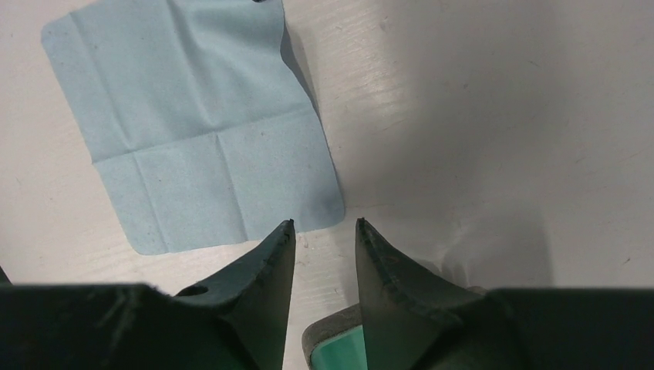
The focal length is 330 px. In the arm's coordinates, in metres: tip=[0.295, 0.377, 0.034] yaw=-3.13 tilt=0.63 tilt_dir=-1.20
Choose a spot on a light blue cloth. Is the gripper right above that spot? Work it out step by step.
Light blue cloth: pixel (189, 102)
Where the gripper would land: (334, 213)
Error right in the picture ≈ -0.074 m
Error up in the picture ≈ 0.054 m
Picture right, in the arm's axes = (cos(yaw), sin(yaw)) = (cos(-3.13), sin(-3.13)) = (-1.000, -0.012)
Picture up, in the arm's axes = (-sin(yaw), cos(yaw)) = (0.012, -1.000)
Move = error right × picture right + error up × picture up = -0.074 × (-1.000, -0.012) + 0.054 × (0.012, -1.000) = (0.075, -0.053) m
Target = tip + move = (0.295, 0.377) + (0.075, -0.053) = (0.370, 0.324) m
Length of the move = √(0.075² + (-0.053)²) = 0.092 m
Lined up (within 0.02 m)? 0.092 ≥ 0.02, so no
